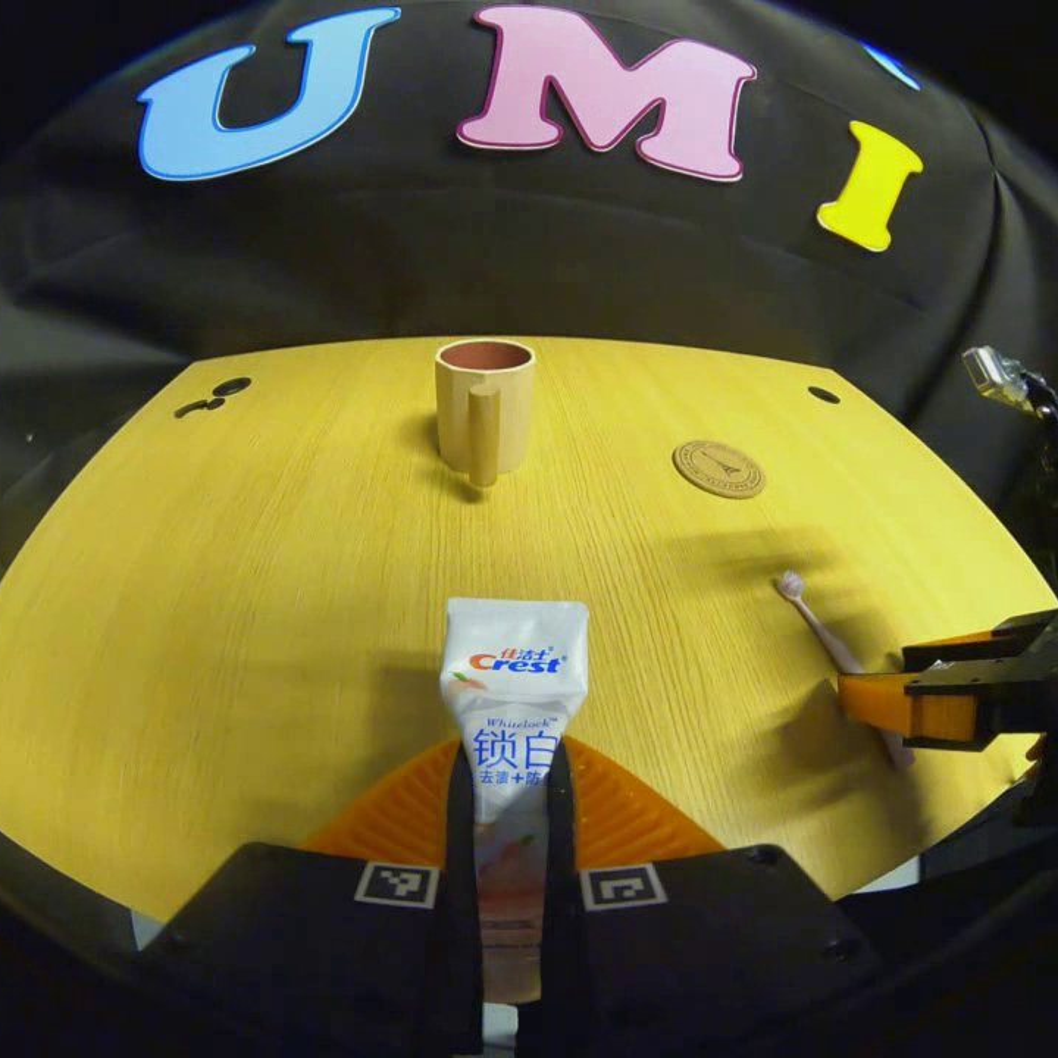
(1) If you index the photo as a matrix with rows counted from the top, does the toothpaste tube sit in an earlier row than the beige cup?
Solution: no
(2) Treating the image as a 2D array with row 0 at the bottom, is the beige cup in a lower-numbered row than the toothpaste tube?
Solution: no
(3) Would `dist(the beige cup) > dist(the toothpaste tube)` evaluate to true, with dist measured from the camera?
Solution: yes
